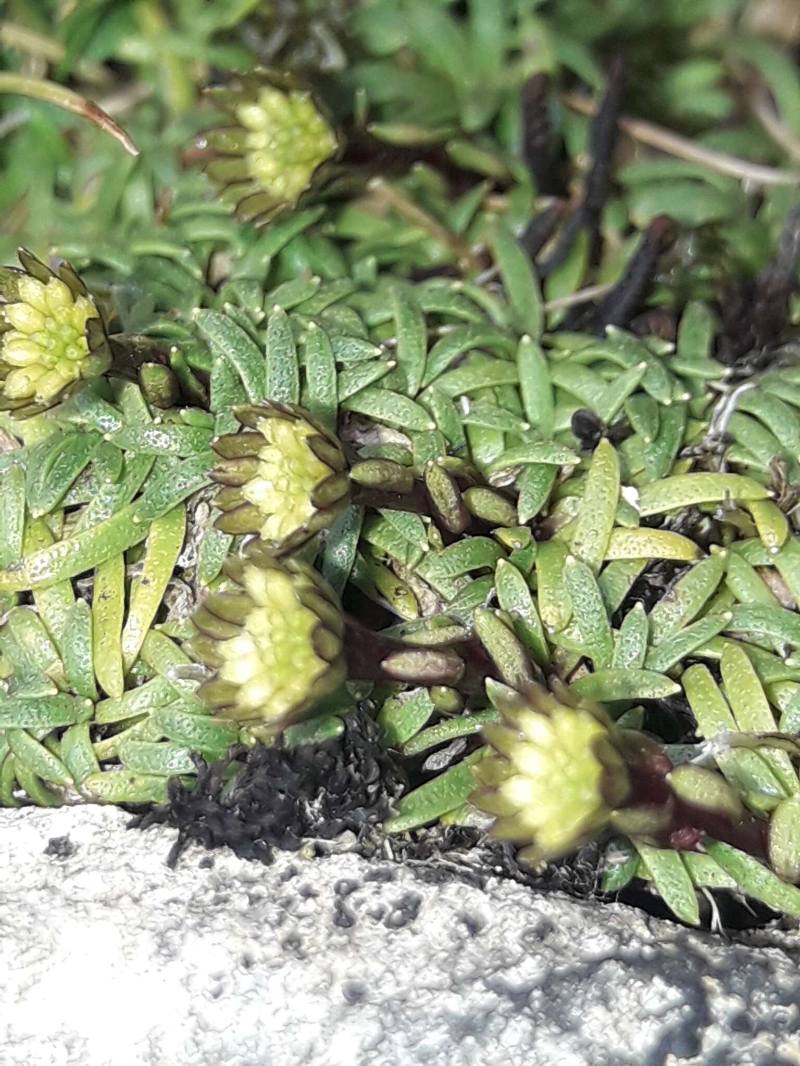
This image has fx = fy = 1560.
Operator: Which sits in front relative to the camera, the spot at pixel (x=250, y=108) or the yellowish-green flower bud @ (x=271, y=643)?
Robot: The yellowish-green flower bud @ (x=271, y=643)
Operator: What's the camera depth reading for the dark purple stem @ (x=692, y=814) (millimeters)?
Robot: 102 millimeters
Operator: Please compute the straight-line distance between the dark purple stem @ (x=692, y=814) and the yellowish-green flower bud @ (x=271, y=643). Report lengths in millimeters.
Robot: 30 millimeters
Operator: Estimate how far from the lens the spot at pixel (x=640, y=401) is. Report lengths in millimeters.
Robot: 124 millimeters
